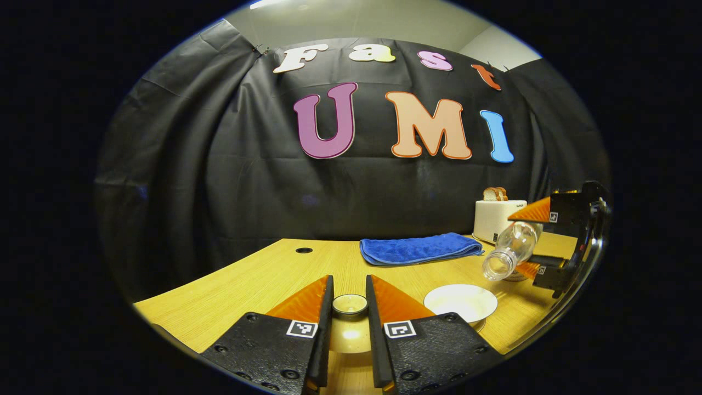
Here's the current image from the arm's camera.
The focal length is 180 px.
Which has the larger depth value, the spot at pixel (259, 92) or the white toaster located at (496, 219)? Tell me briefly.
The spot at pixel (259, 92), by depth.
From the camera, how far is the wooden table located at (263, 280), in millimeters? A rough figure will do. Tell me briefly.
274 millimeters.
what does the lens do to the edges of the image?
fisheye distortion with dark, black corners
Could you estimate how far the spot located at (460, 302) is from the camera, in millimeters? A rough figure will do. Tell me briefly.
It's roughly 174 millimeters from the lens.
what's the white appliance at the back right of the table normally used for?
toasting bread
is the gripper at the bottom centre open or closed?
It's partly open, with a gap between its two fingers.
